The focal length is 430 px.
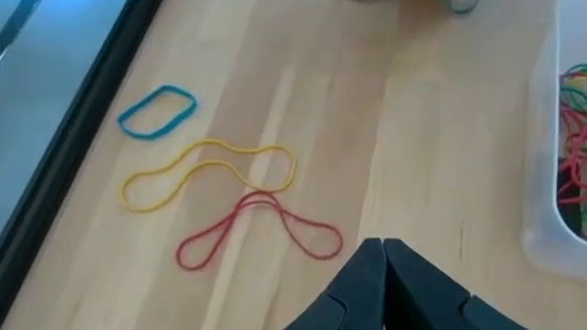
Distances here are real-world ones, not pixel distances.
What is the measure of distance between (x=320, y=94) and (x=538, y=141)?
182 millimetres

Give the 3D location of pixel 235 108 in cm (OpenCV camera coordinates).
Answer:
(-5.0, -4.9, 38.2)

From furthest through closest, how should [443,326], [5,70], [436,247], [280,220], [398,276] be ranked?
[5,70], [280,220], [436,247], [398,276], [443,326]

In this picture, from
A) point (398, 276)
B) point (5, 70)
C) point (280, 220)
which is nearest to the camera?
point (398, 276)

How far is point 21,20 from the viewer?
5.750 ft

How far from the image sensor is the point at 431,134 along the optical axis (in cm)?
33.9

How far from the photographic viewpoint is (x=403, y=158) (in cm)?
33.3

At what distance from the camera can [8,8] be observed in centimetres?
180.3

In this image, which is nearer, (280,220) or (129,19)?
(280,220)

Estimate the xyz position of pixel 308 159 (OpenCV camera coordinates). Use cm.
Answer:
(1.2, -0.4, 34.6)

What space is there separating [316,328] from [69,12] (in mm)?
1974

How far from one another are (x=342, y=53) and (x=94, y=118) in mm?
225

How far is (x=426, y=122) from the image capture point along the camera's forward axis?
34.6 cm

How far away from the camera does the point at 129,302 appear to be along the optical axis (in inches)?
12.31

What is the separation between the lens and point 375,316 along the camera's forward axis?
0.065 metres

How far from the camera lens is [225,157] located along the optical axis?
359 mm

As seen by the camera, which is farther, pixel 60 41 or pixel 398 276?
pixel 60 41

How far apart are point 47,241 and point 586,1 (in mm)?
440

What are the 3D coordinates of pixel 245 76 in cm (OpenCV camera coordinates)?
(-4.2, -8.0, 39.7)

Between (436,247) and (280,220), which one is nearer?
(436,247)

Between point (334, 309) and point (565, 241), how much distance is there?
0.722ft

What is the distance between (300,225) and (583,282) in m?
0.200

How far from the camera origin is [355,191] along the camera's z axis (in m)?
0.326
